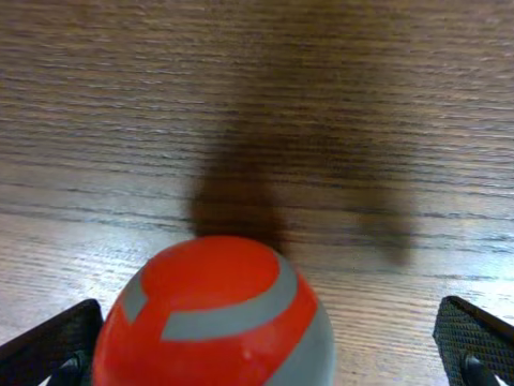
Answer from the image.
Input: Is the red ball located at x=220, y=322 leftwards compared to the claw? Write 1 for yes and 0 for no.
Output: 1
